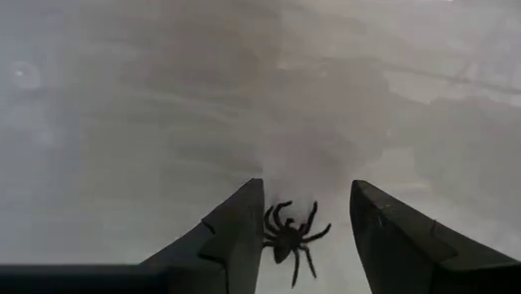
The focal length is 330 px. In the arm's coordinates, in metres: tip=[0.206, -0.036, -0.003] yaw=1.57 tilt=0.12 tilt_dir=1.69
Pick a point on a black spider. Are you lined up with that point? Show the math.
Black spider: at (291, 234)
Going straight down, the gripper lands at: (311, 192)
Offset right in the image ~ -0.007 m
Offset up in the image ~ -0.016 m
Image right, in the arm's axes = (cos(yaw), sin(yaw)) = (cos(1.57), sin(1.57)) = (0.001, 1.000)
Image up, in the arm's axes = (-sin(yaw), cos(yaw)) = (-1.000, 0.001)
Move = offset right * image right + offset up * image up = -0.007 * (0.001, 1.000) + (-0.016) * (-1.000, 0.001) = (0.016, -0.007) m
Target = tip + move = (0.206, -0.036) + (0.016, -0.007) = (0.222, -0.043) m
Distance to move = sqrt(0.016**2 + (-0.007)**2) = 0.017 m
Lined up (within 0.02 m)? 0.017 < 0.02, so yes
